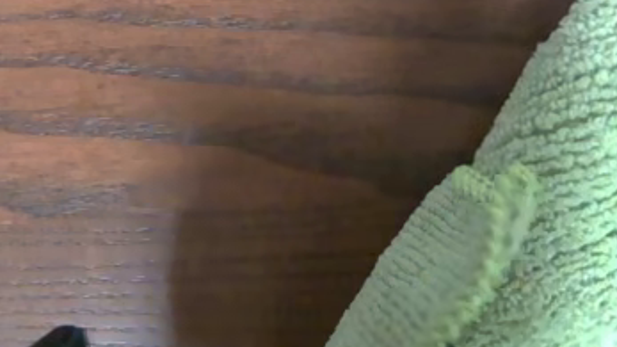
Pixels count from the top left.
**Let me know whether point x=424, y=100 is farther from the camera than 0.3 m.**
no

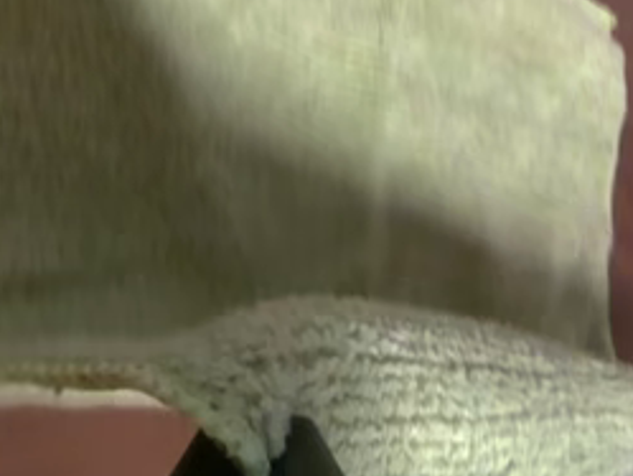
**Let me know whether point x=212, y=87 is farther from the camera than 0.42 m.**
no

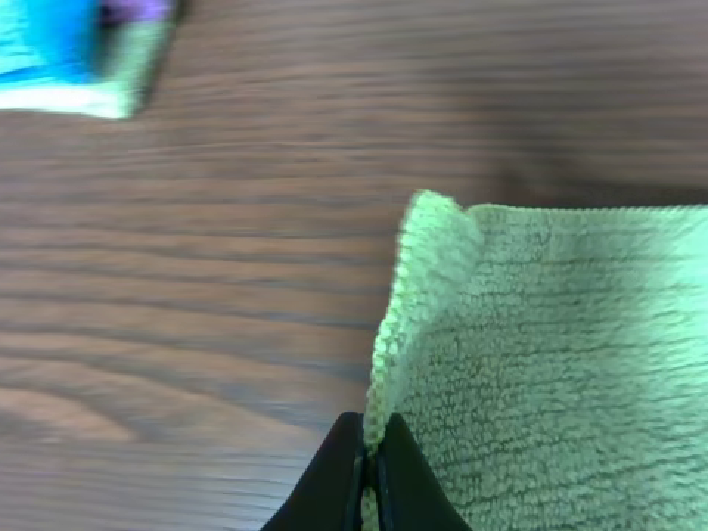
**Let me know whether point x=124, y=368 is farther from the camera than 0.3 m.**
no

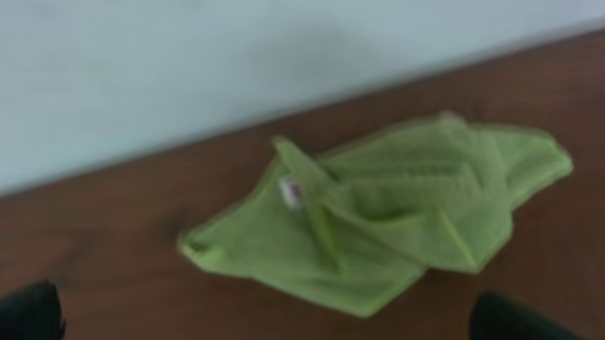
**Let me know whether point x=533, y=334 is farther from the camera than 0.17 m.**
no

